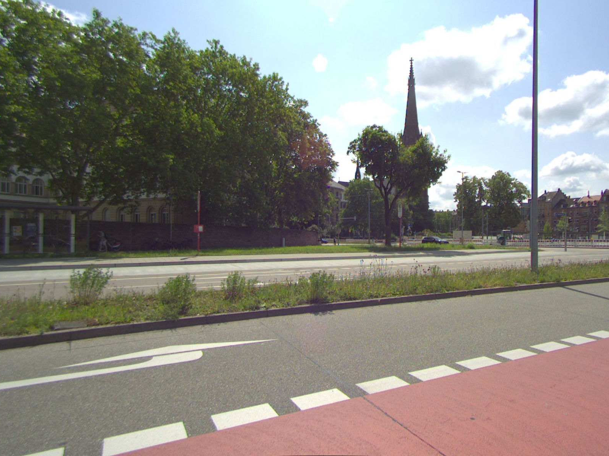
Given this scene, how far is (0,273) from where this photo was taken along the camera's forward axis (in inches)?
567

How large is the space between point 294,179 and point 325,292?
36.3 metres

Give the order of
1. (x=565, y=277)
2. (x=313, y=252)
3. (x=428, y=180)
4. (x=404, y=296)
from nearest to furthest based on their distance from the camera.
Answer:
(x=404, y=296), (x=565, y=277), (x=313, y=252), (x=428, y=180)

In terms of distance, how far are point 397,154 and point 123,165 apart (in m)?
23.1

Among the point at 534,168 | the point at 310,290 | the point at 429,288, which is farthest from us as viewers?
the point at 534,168

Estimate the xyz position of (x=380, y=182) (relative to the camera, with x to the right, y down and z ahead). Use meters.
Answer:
(7.17, -4.15, 35.05)

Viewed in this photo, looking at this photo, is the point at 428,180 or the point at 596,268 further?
the point at 428,180

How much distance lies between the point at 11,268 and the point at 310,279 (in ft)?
47.7

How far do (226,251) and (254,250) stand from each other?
1795 millimetres

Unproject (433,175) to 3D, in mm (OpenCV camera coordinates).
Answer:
(11265, -4412, 32041)

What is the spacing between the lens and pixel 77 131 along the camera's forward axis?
1105 inches

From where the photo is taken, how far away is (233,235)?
4106cm

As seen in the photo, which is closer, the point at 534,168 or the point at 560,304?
the point at 560,304

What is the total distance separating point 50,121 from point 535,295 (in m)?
24.6

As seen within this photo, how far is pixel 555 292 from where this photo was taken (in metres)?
8.62

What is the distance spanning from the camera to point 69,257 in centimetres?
1866

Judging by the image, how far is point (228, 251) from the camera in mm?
22638

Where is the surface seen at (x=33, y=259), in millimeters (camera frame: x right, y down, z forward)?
(-12127, 1352, 17592)

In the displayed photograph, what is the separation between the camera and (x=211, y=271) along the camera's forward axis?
1469 cm

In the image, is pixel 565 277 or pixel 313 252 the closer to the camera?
pixel 565 277

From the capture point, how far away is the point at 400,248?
27751 mm

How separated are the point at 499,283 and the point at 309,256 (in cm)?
1334

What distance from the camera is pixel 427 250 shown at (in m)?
26.0
